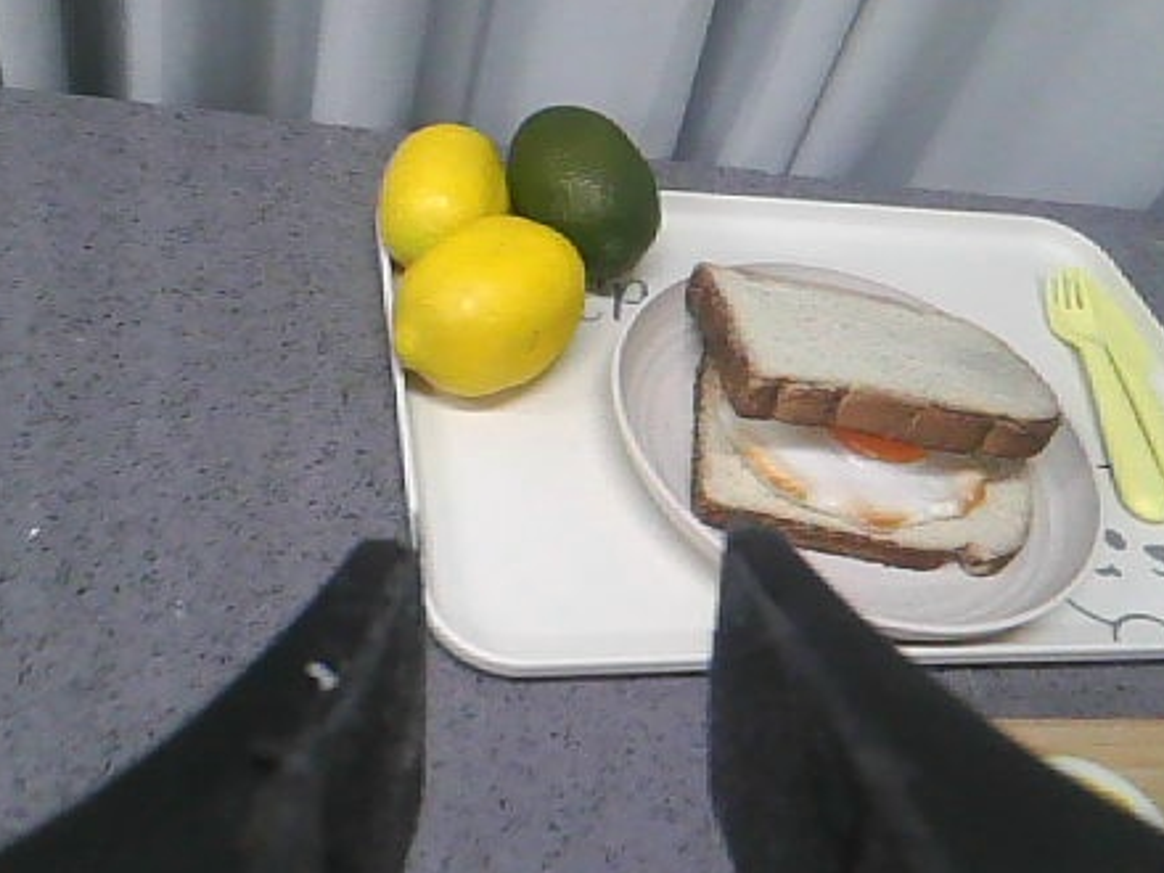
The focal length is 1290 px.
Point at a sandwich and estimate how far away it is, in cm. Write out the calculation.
Location: (871, 427)
Endpoints: (696, 390), (1030, 457)
Span in pixels = sqrt((1030 - 696)**2 + (457 - 390)**2) = 341 px
Physical span ~ 12.7 cm
Depth = focal length * physical span / span in pixels = 1290 * 12.7 / 341 = 48.0 cm
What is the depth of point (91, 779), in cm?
36.7
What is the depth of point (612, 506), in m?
0.484
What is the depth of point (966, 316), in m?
0.621
